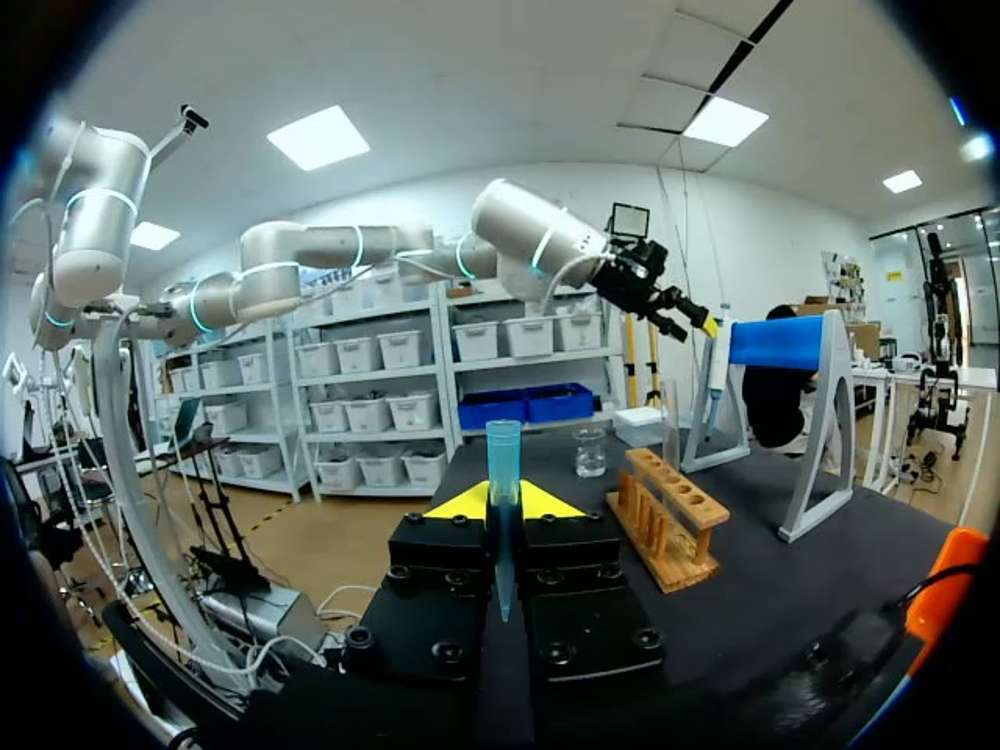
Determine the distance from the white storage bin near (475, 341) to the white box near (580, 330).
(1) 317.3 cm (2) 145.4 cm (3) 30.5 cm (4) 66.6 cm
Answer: (4)
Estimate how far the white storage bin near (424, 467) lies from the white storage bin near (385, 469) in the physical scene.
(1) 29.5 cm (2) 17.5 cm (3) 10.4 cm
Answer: (1)
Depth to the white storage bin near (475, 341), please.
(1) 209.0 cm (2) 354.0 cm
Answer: (1)
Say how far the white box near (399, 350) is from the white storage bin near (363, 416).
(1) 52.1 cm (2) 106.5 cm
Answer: (1)
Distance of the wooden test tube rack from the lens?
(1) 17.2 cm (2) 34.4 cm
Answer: (2)
